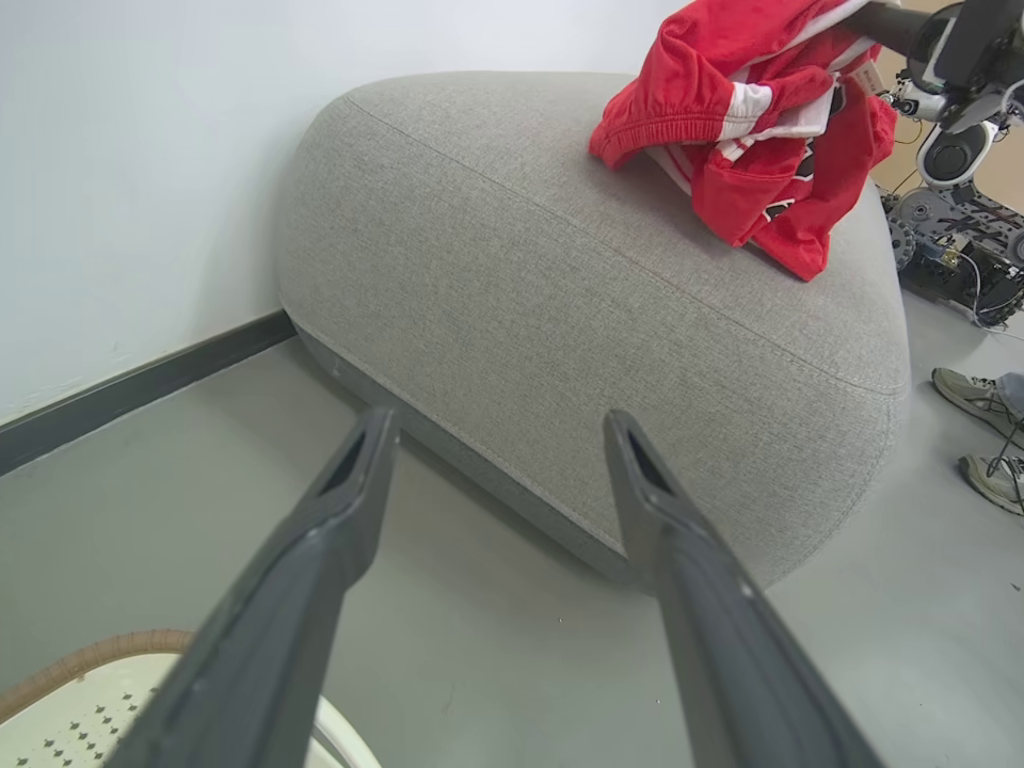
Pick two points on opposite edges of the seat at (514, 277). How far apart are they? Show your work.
True span ≈ 51.8 cm
Endpoints: (287, 172), (890, 451)
Span in pixels = sqrt((890 - 287)^2 + (451 - 172)^2) = 664 px
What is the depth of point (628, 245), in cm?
35.9
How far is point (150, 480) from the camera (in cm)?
46.1
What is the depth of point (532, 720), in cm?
43.6
